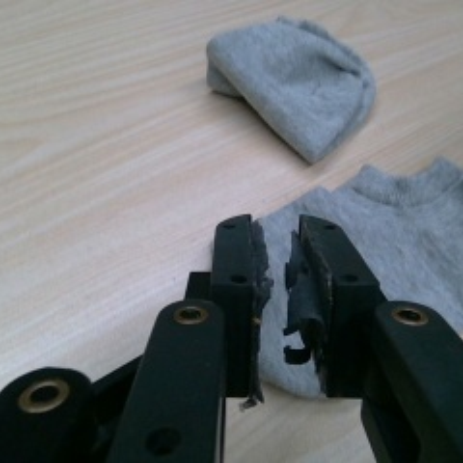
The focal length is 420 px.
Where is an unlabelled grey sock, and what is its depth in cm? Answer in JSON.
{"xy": [280, 64], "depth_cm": 21.4}
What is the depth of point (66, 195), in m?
0.18
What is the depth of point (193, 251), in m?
0.17
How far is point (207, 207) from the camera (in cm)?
18.5
